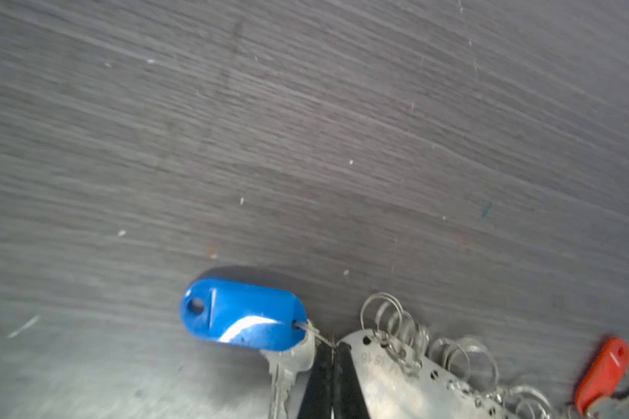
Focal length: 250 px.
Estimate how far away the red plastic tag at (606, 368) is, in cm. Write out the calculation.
Actual span ≈ 4.9 cm
Edge pixels: (580, 414), (623, 340)
Span in the image = √((623 − 580)² + (414 − 340)²) = 86 px
Distance from the camera = focal length × actual span / span in the image = 250 × 4.9 / 86 = 14.2 cm
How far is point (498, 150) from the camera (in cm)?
13.5
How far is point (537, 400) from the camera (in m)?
0.138
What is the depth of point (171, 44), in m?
0.100
